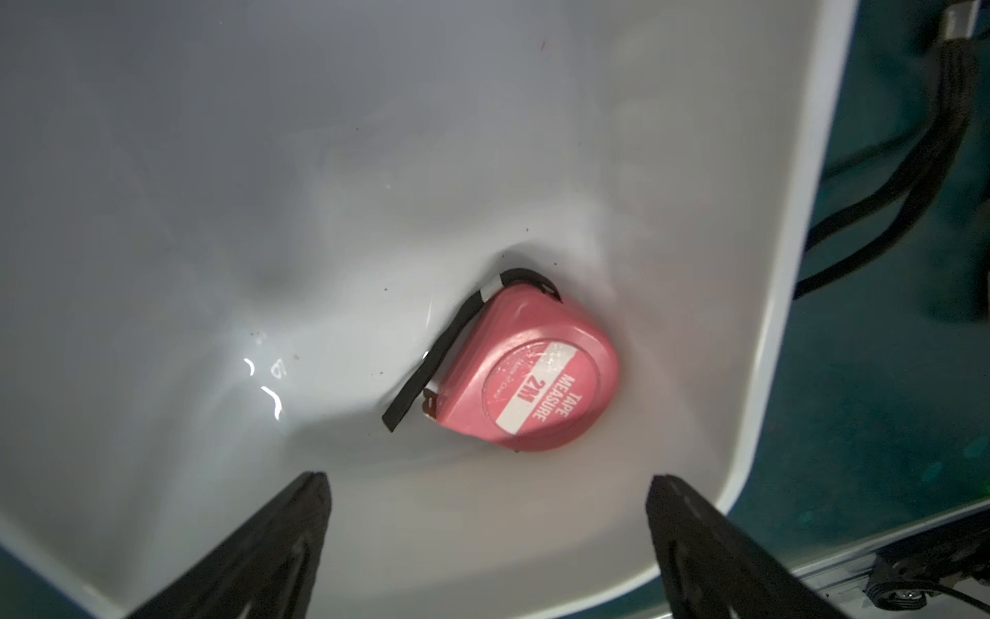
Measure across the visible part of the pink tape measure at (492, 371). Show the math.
True span ≈ 6.6 cm
Edges: (441, 334), (580, 435)
Span in the image = sqrt((580 - 441)^2 + (435 - 334)^2) = 172 px
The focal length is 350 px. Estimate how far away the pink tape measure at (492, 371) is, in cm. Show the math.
Depth = focal length * true span / span in the image = 350 * 6.6 / 172 = 13.4 cm
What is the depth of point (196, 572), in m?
0.062
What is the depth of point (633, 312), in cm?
11.9
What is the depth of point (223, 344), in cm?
11.9
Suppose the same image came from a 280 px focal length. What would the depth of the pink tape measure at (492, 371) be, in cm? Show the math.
Depth = focal length * true span / span in the image = 280 * 6.6 / 172 = 10.7 cm
